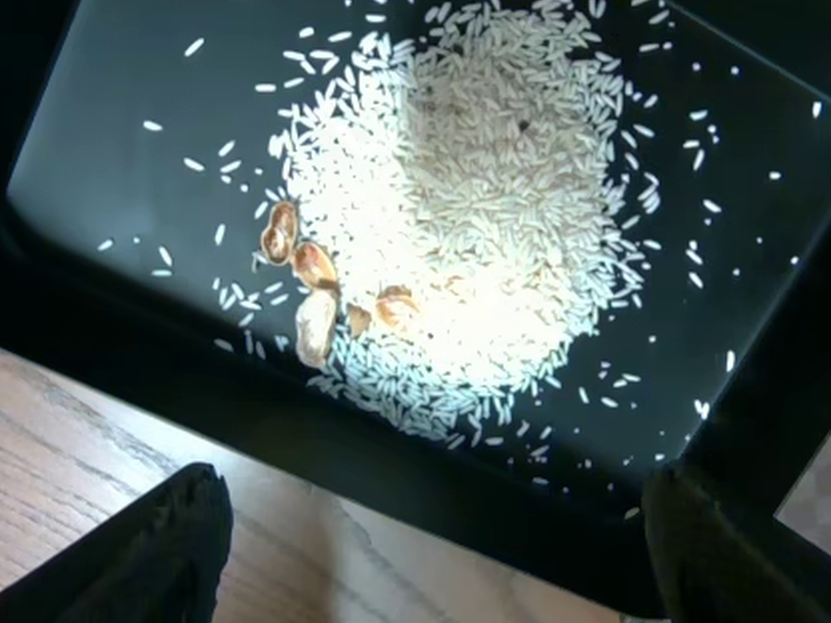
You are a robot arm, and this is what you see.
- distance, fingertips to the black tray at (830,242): 19.0 cm
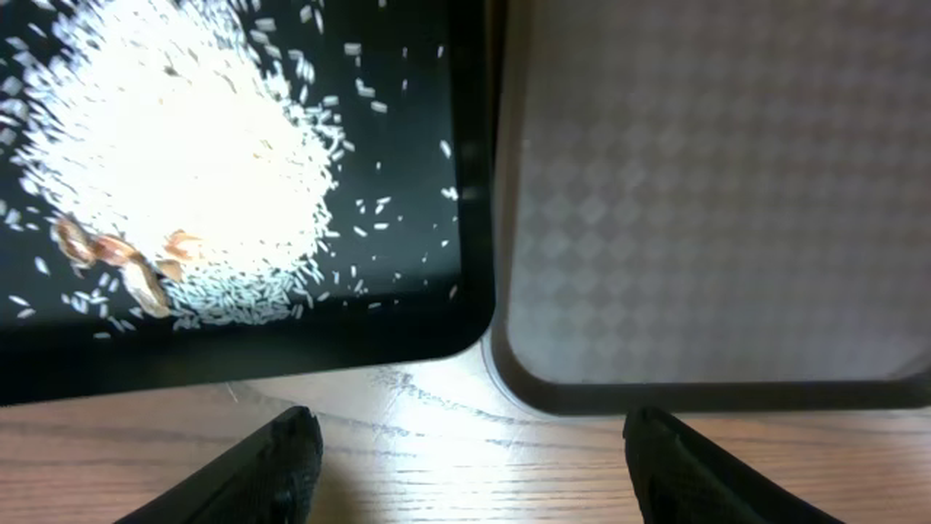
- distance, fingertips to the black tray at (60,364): 20.3 cm
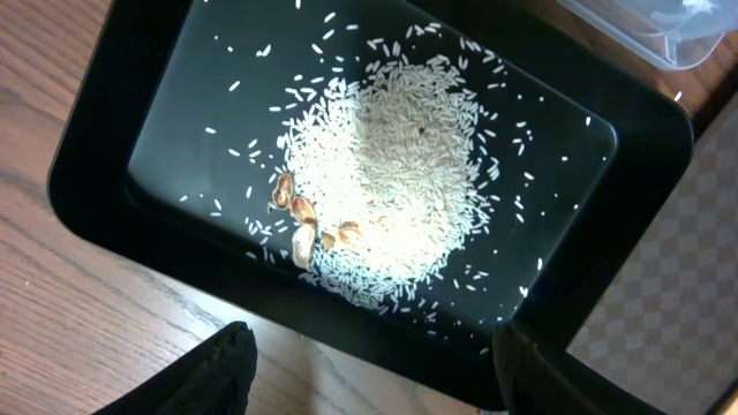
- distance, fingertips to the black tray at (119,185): 18.4 cm
